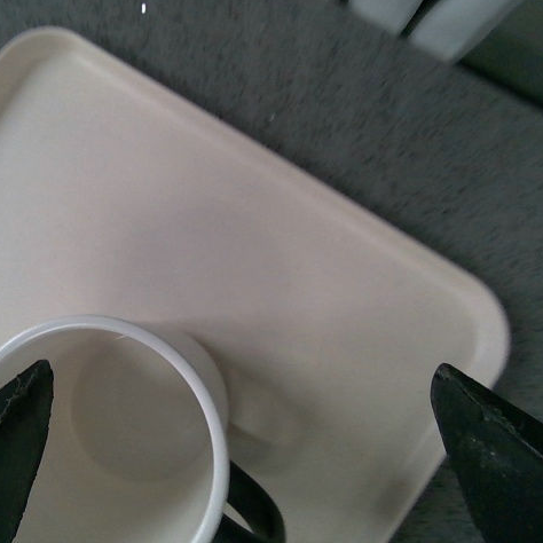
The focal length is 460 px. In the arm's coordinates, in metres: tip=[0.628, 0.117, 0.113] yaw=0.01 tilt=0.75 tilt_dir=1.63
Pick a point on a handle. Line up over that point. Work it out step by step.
Handle: pixel (249, 500)
Spot straight below the gripper: (231, 377)
Error right in the picture ~ 0.006 m
Error up in the picture ~ -0.044 m
Picture right, in the arm's axes = (cos(yaw), sin(yaw)) = (cos(0.01), sin(0.01)) = (1.000, 0.010)
Picture up, in the arm's axes = (-sin(yaw), cos(yaw)) = (-0.010, 1.000)
Move = error right * picture right + error up * picture up = 0.006 * (1.000, 0.010) + (-0.044) * (-0.010, 1.000) = (0.006, -0.044) m
Target = tip + move = (0.628, 0.117) + (0.006, -0.044) = (0.634, 0.073) m
Length of the move = sqrt(0.006**2 + (-0.044)**2) = 0.044 m
Lined up already (within 0.02 m)? 0.044 >= 0.02, so no
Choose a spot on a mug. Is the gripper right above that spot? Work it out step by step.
Mug: pixel (138, 467)
Spot straight below the gripper: (231, 377)
Error right in the picture ~ -0.046 m
Error up in the picture ~ -0.047 m
Picture right, in the arm's axes = (cos(yaw), sin(yaw)) = (cos(0.01), sin(0.01)) = (1.000, 0.010)
Picture up, in the arm's axes = (-sin(yaw), cos(yaw)) = (-0.010, 1.000)
Move = error right * picture right + error up * picture up = -0.046 * (1.000, 0.010) + (-0.047) * (-0.010, 1.000) = (-0.046, -0.047) m
Target = tip + move = (0.628, 0.117) + (-0.046, -0.047) = (0.582, 0.070) m
Length of the move = sqrt((-0.046)**2 + (-0.047)**2) = 0.066 m
Lined up (within 0.02 m)? 0.066 >= 0.02, so no
